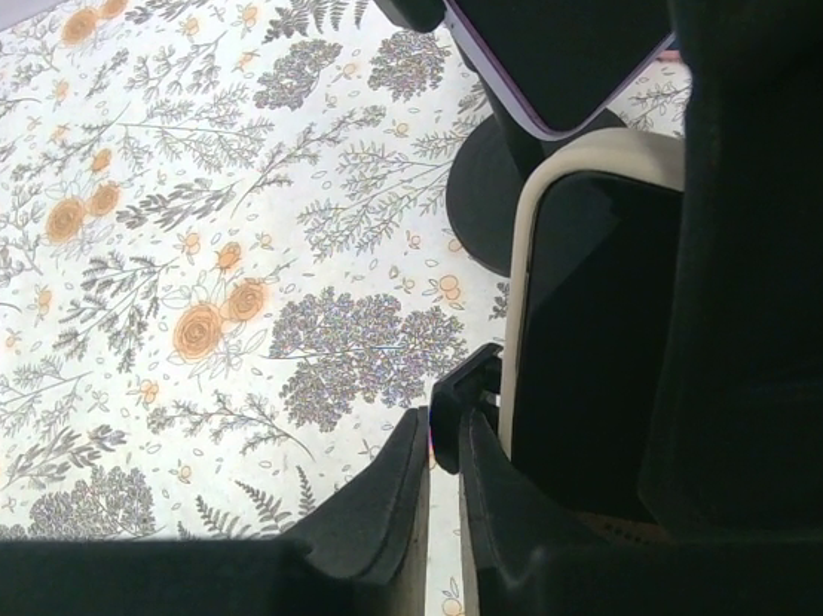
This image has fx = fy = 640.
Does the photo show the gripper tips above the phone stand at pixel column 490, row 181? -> Nope
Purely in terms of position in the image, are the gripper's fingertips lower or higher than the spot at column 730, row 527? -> Higher
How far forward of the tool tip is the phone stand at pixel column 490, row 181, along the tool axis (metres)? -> 0.222
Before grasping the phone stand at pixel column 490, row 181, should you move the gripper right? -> Yep
